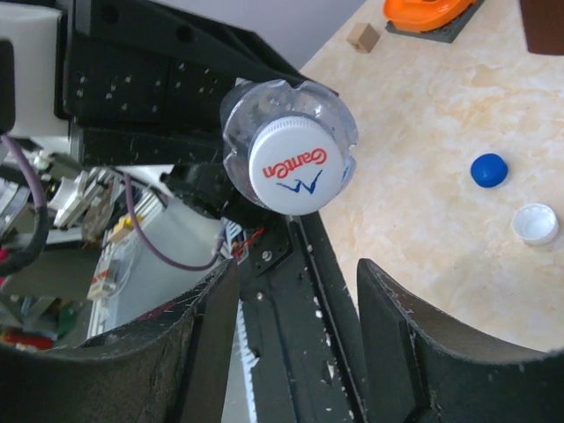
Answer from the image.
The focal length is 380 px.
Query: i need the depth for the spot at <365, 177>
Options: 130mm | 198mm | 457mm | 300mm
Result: 457mm
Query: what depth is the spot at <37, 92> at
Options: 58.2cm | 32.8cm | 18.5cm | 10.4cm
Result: 18.5cm
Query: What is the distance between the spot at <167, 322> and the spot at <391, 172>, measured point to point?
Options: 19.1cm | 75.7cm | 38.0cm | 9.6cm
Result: 38.0cm
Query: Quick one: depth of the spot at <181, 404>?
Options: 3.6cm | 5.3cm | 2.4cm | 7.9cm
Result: 7.9cm
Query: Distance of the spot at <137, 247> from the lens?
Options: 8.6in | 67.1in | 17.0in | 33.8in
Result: 33.8in
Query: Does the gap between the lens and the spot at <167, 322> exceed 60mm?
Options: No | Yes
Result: Yes
